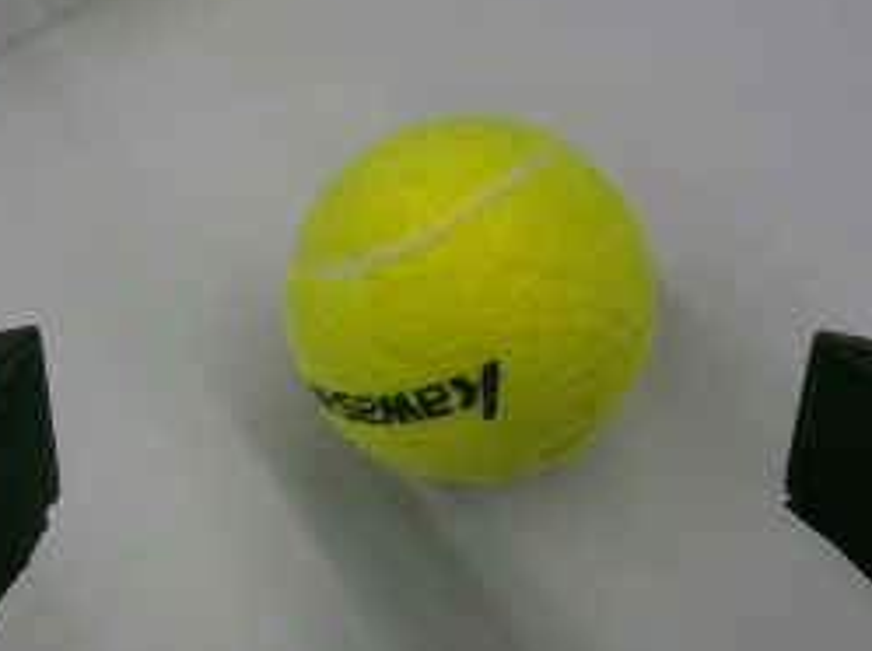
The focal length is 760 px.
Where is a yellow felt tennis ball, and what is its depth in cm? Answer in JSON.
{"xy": [474, 295], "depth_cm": 11.1}
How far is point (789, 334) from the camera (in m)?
0.169
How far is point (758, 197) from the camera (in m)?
0.184
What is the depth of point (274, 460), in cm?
16.5
